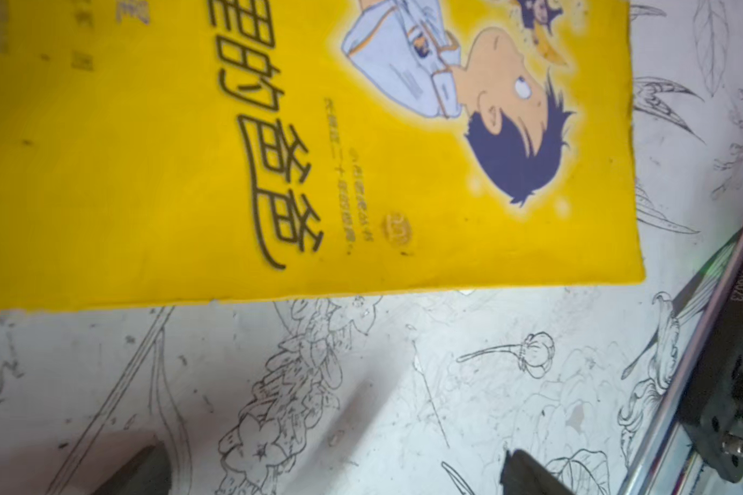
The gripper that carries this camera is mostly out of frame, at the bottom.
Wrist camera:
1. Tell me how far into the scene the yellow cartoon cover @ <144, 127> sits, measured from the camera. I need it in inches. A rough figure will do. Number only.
3
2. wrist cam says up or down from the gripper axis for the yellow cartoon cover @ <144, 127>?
up
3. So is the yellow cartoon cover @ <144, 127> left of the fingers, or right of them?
left
